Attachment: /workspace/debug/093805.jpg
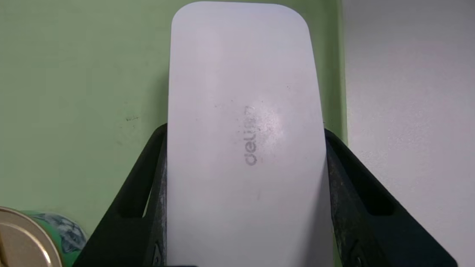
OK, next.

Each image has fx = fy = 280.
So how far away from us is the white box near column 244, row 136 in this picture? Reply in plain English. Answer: Measured from the camera, the white box near column 244, row 136 is 11.3 cm away.
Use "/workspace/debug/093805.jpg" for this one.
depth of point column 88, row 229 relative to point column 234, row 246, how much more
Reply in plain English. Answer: Measured from the camera, point column 88, row 229 sits behind point column 234, row 246 by 3.1 cm.
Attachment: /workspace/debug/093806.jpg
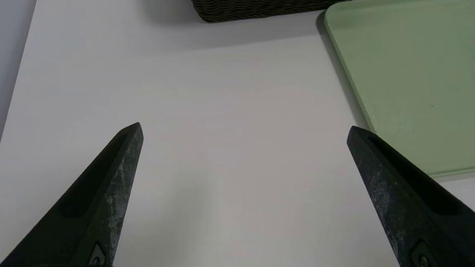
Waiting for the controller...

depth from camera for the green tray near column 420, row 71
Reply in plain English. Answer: The distance from the camera to the green tray near column 420, row 71 is 36.1 cm.
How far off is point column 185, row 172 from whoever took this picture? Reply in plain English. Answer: The depth at point column 185, row 172 is 29.4 cm.
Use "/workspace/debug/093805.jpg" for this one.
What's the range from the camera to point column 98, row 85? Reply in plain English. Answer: The camera sees point column 98, row 85 at a depth of 15.4 cm.
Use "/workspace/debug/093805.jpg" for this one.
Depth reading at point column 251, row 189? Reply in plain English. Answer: The range from the camera to point column 251, row 189 is 10.7 cm.
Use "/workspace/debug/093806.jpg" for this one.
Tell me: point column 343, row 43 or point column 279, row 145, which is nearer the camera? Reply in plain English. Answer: Comparing point column 343, row 43 with point column 279, row 145, the nearer to the camera is point column 279, row 145.
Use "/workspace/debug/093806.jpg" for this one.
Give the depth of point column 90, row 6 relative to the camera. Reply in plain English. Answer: From the lens, point column 90, row 6 is about 42.3 cm away.
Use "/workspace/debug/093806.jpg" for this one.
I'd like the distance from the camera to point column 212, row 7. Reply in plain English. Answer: Looking through the camera, point column 212, row 7 is about 37.0 cm away.
